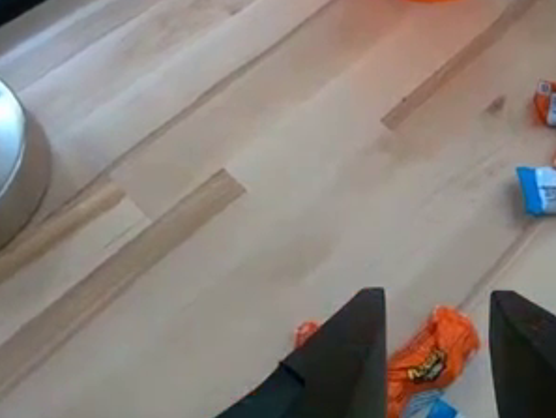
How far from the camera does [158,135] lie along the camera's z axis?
0.400m

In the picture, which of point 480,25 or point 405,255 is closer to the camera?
point 405,255

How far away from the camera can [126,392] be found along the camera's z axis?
334 mm

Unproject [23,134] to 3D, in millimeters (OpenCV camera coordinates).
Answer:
(-140, -42, 369)

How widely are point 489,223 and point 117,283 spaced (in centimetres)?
22.1

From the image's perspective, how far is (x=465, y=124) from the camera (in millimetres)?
391

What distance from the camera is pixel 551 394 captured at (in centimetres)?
7.2

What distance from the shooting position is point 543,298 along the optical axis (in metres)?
0.337

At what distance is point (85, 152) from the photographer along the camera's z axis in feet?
1.307

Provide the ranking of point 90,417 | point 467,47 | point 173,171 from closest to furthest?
1. point 90,417
2. point 173,171
3. point 467,47

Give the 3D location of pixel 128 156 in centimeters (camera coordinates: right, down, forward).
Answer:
(-9.0, -3.2, 39.5)

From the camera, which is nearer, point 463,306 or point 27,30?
point 463,306

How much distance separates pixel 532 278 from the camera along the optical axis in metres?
0.343

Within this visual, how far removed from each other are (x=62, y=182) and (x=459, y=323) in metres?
0.249

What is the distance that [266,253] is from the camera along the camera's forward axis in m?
0.361

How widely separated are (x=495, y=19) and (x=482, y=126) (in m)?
0.096

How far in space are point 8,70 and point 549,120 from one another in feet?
1.169

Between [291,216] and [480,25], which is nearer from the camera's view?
[291,216]

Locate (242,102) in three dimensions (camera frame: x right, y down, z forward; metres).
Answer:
(-0.022, -0.070, 0.408)

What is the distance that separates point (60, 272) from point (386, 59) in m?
0.246

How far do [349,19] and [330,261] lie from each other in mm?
185

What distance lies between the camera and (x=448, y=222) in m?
0.362

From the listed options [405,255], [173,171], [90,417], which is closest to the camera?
[90,417]
